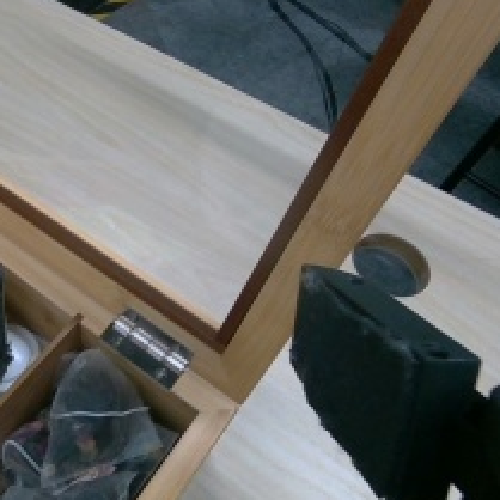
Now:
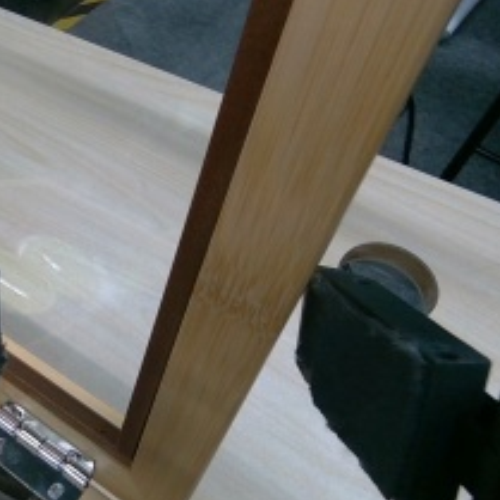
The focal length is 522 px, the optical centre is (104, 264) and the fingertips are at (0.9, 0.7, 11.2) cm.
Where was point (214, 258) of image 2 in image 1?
[321, 200]
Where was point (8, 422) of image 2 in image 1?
[124, 326]
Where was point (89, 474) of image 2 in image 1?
[186, 364]
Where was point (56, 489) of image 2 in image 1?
[160, 372]
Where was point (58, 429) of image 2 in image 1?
[166, 329]
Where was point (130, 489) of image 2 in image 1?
[218, 370]
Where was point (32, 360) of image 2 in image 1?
[152, 280]
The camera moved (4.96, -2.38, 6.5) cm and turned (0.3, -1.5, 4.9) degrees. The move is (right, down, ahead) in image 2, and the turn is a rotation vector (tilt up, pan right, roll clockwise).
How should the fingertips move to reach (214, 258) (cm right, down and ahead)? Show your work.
In image 1: (321, 200)
Lens distortion: small
Corrected for the turn = (321, 200) rotated by (-0.3, 1.5, -4.9) degrees = (331, 183)
Disparity in x = 331 - 214 = 117 px
Pixels from centre = 331 - 104 = 227 px
Depth = (focal length · move right - pixels from centre · move ahead) / disparity = (522 · 4.96 - 227 · 6.5) / 117 = (2589.12 - 1475.5) / 117 = 1113.62 / 117 = 9.5 cm
Right of the camera = (x - centre x) · depth / focal length = (214 - 104) · 9.5 / 522 = 2.0 cm
Down from the camera = (y - centre y) · depth / focal length = (258 - 264) · 9.5 / 522 = -0.1 cm
Offset = (right, down, depth) - fingertips = (2.0, -0.1, 9.5) - (0.9, 0.7, 11.2) = (1.1, -0.8, -1.7) cm
Would the fingertips close on that exact spot? maybe
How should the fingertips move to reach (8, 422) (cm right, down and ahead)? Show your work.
In image 1: (124, 326)
Lens distortion: small
Corrected for the turn = (124, 326) rotated by (-0.3, 1.5, -4.9) degrees = (143, 326)
Disparity in x = 143 - 8 = 135 px
Pixels from centre = 143 - 104 = 39 px
Depth = (focal length · move right - pixels from centre · move ahead) / disparity = (522 · 4.96 - 39 · 6.5) / 135 = (2589.12 - 253.5) / 135 = 2335.62 / 135 = 17.3 cm
Right of the camera = (x - centre x) · depth / focal length = (8 - 104) · 17.3 / 522 = -3.2 cm
Down from the camera = (y - centre y) · depth / focal length = (422 - 264) · 17.3 / 522 = 5.2 cm
Offset = (right, down, depth) - fingertips = (-3.2, 5.2, 17.3) - (0.9, 0.7, 11.2) = (-4.1, 4.5, 6.1) cm
Would the fingertips close on that exact spot? no
